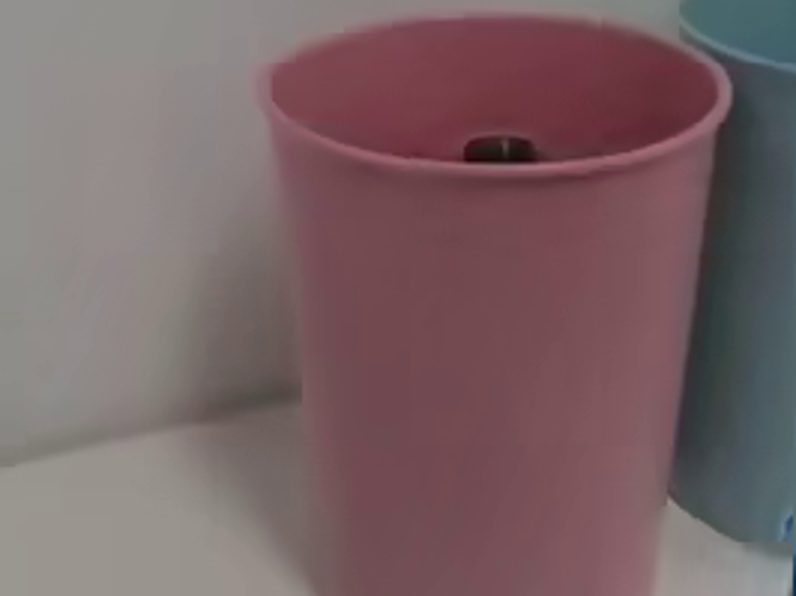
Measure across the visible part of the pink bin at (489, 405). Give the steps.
Real size ~ 14.0 cm
Edges: (300, 347), (683, 347)
Size in the image = 683 - 300 = 383 px
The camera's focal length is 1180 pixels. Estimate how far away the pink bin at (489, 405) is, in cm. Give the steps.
Distance = focal length * real size / size in the image = 1180 * 14.0 / 383 = 43.1 cm
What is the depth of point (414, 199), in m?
0.37
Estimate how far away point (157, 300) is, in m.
0.59
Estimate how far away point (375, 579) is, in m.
0.46
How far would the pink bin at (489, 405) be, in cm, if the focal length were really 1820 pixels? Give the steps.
Distance = focal length * real size / size in the image = 1820 * 14.0 / 383 = 66.5 cm
